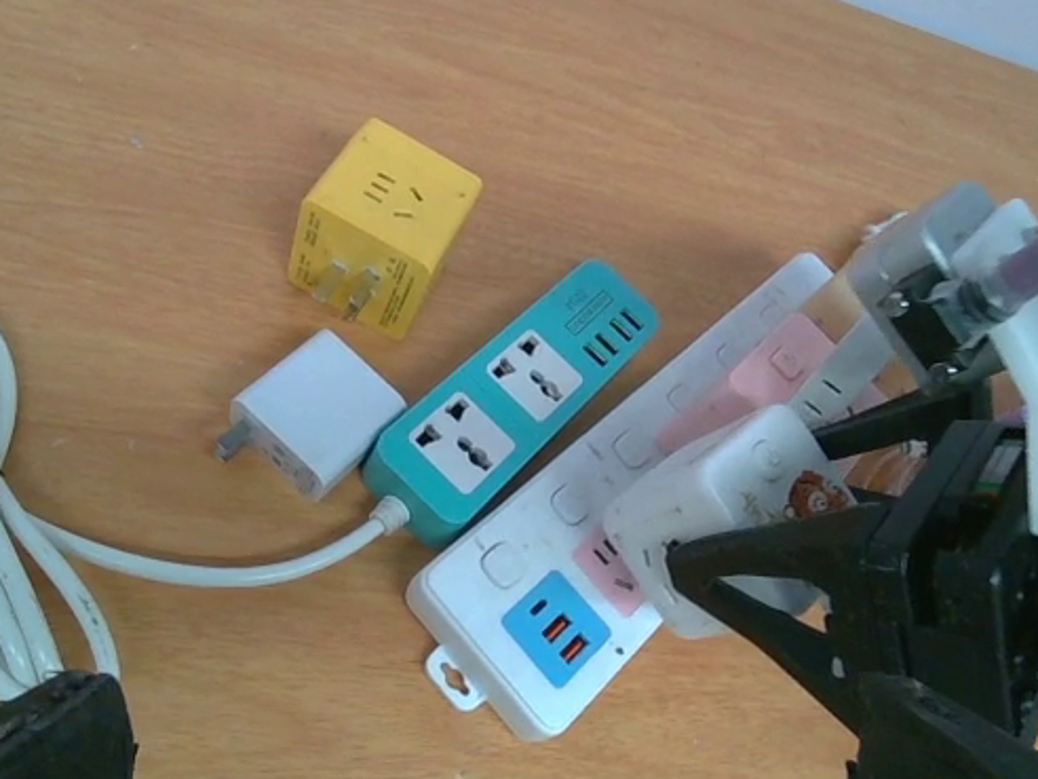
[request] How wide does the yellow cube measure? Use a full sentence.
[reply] The breadth of the yellow cube is about 0.058m.
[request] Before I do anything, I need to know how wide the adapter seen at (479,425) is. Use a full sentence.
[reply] Edge to edge, the adapter seen at (479,425) spans 0.046m.
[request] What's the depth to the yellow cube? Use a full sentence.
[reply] From the viewpoint of this photo, the yellow cube is 0.335m away.
